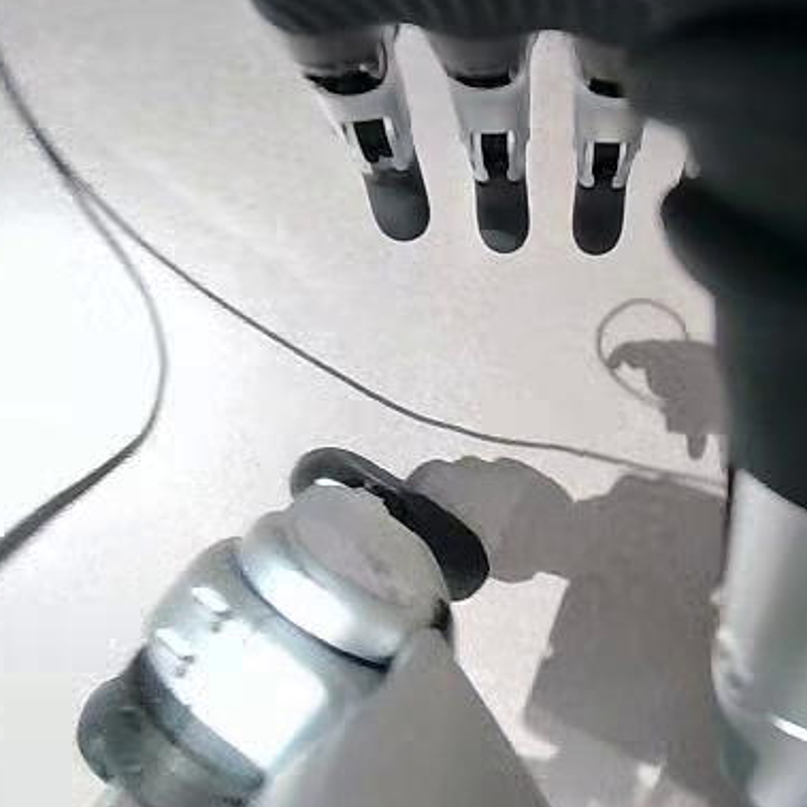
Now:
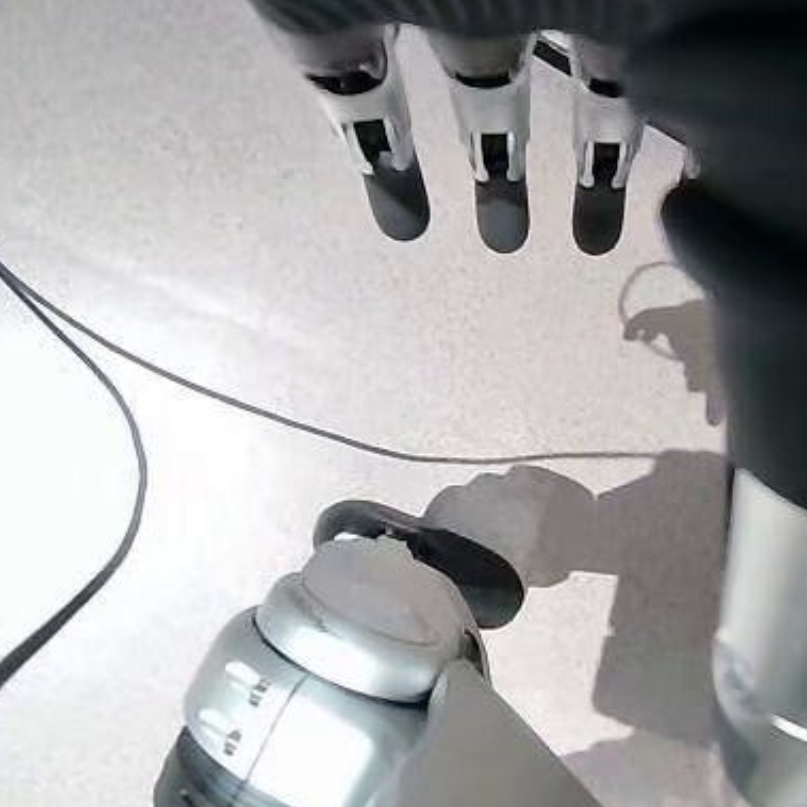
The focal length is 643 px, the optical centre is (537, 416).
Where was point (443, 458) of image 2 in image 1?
[435, 421]
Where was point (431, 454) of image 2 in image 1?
[423, 414]
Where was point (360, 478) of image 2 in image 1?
[354, 428]
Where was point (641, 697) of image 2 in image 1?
[587, 698]
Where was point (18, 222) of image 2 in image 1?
[59, 106]
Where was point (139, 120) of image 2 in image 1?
[200, 31]
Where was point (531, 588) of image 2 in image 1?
[495, 575]
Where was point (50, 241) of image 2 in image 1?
[87, 131]
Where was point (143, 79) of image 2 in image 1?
out of view
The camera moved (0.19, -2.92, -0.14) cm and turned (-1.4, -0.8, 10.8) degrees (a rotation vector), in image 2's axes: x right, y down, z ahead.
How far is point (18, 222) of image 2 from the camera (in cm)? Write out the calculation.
Match in image 1: (59, 106)
Lens distortion: too large to triangulate
Estimated depth ≈ 51.4 cm
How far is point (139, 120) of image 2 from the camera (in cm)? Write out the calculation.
Match in image 1: (200, 31)
Lens distortion: too large to triangulate
Estimated depth ≈ 52.5 cm
